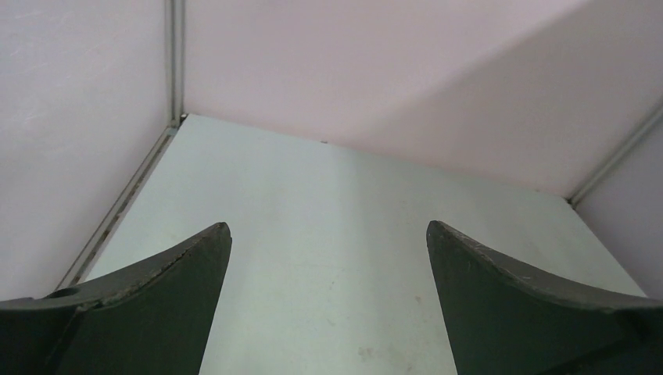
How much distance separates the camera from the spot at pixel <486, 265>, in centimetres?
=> 9.3 cm
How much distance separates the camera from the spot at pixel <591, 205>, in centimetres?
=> 101.2 cm
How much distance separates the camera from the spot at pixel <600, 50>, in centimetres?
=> 76.5 cm
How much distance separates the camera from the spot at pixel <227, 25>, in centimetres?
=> 70.4 cm
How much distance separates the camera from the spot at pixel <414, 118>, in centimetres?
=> 85.5 cm
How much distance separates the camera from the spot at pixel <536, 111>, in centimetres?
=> 85.8 cm
